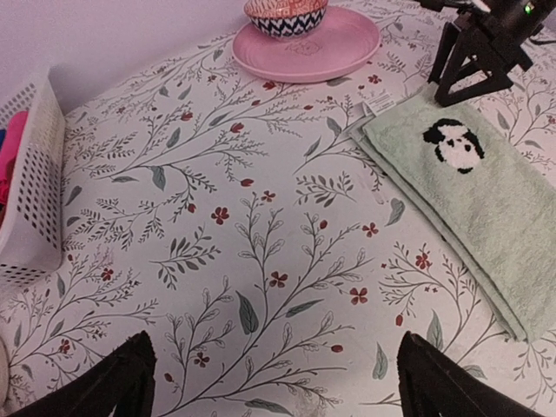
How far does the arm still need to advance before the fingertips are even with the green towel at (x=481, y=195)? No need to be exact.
13cm
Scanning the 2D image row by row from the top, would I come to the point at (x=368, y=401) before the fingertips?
No
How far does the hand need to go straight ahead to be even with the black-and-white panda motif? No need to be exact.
17cm
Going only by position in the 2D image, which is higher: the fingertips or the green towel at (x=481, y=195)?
The green towel at (x=481, y=195)
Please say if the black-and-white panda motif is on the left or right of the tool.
Right
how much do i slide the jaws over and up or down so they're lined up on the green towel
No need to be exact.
17cm to the right, 0cm up
